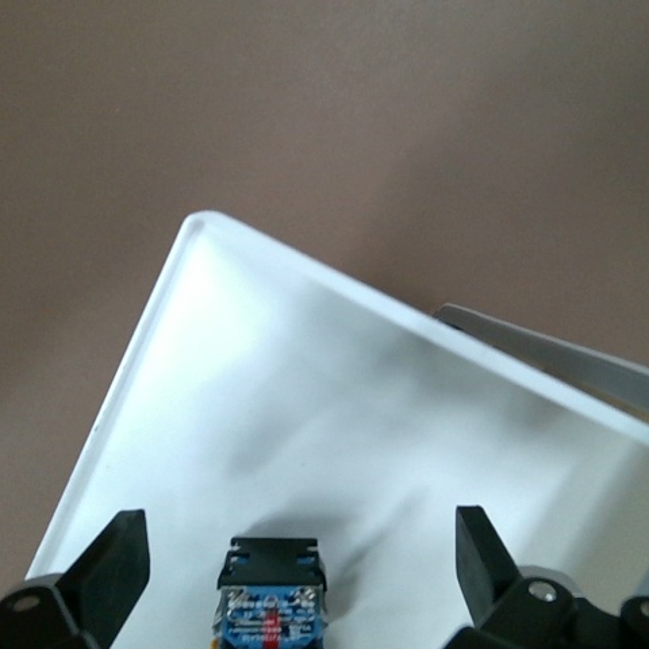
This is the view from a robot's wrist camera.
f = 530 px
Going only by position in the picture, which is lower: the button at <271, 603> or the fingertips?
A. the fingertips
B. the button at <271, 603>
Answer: B. the button at <271, 603>
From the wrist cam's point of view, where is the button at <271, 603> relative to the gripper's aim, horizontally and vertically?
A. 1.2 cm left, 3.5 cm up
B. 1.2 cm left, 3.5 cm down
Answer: B. 1.2 cm left, 3.5 cm down
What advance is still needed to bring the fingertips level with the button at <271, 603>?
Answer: 0.8 cm.
